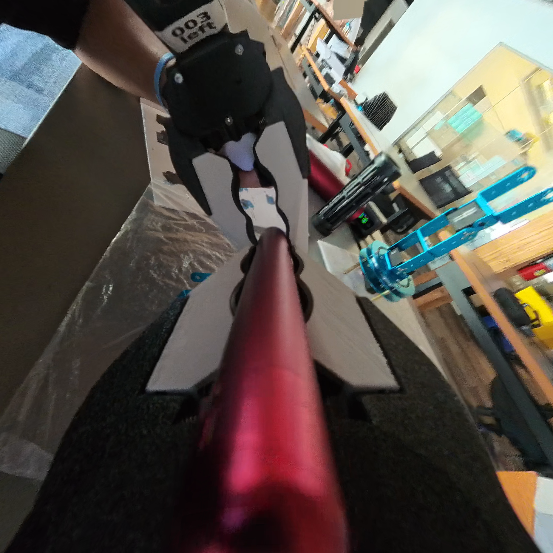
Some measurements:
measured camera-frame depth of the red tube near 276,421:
4 centimetres
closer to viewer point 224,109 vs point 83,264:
point 224,109
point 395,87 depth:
473 centimetres
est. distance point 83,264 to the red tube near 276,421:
24 centimetres
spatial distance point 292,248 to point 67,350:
18 centimetres
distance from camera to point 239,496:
4 centimetres
